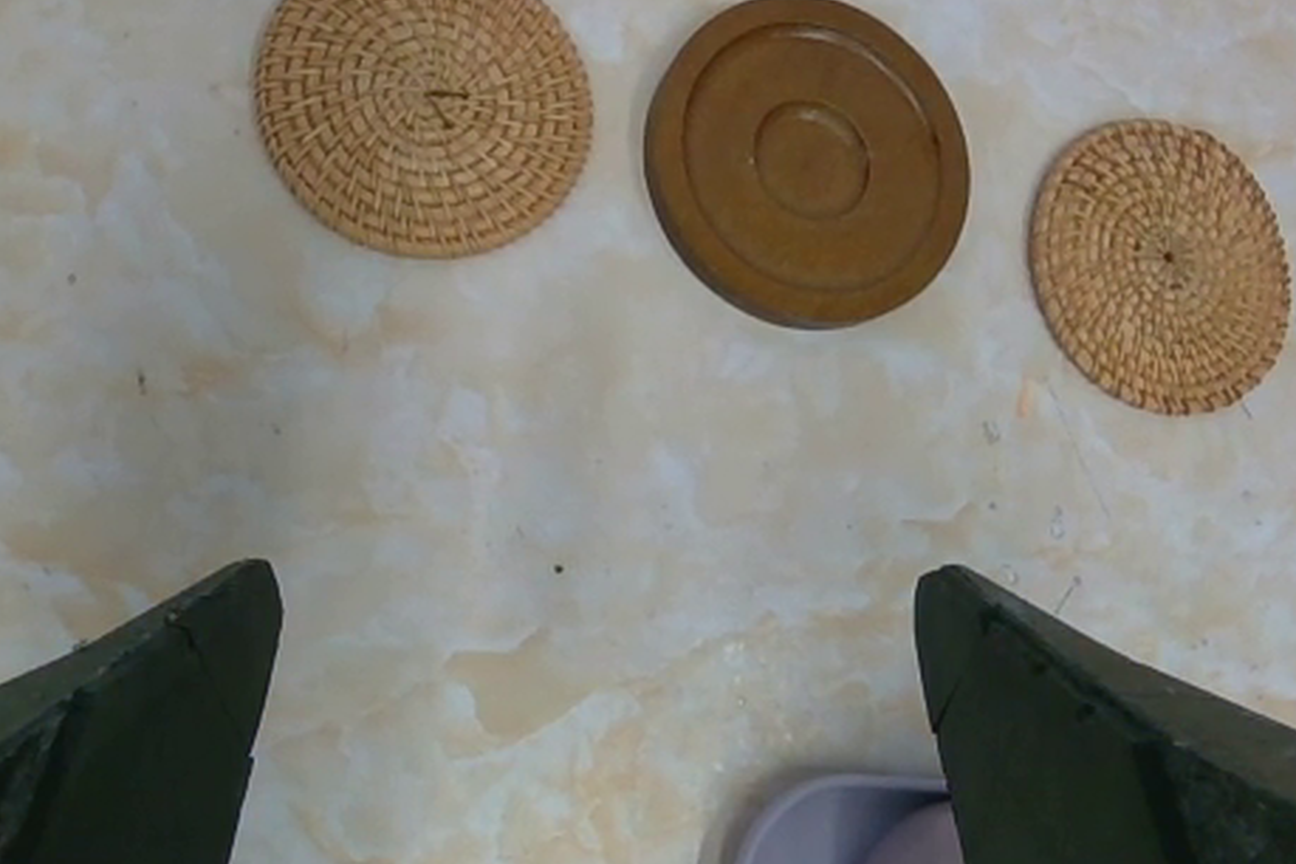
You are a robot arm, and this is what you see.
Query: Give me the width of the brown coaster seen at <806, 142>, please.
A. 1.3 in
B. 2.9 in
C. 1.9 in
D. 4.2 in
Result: D.
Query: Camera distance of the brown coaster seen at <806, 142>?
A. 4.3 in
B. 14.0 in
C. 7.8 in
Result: B.
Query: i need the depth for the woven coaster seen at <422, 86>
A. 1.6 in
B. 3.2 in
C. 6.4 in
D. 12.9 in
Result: D.
